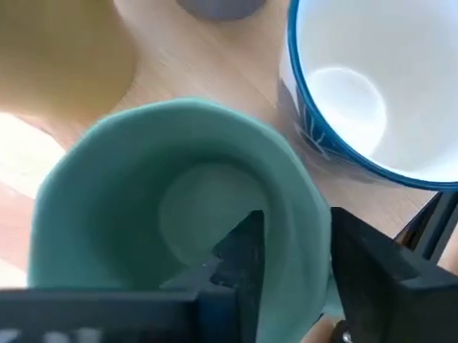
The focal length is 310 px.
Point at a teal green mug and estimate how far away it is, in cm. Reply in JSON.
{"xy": [180, 164], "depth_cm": 14.2}
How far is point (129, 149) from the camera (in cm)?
10.6
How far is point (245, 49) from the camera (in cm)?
20.0
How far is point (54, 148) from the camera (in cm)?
23.1
